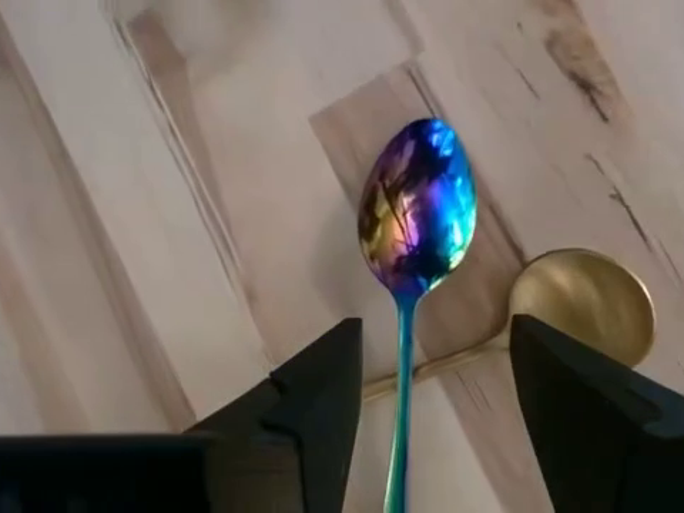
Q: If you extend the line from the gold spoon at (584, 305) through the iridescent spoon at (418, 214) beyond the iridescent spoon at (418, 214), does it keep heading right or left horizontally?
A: left
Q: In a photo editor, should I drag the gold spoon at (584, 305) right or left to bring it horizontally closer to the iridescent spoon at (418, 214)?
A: left
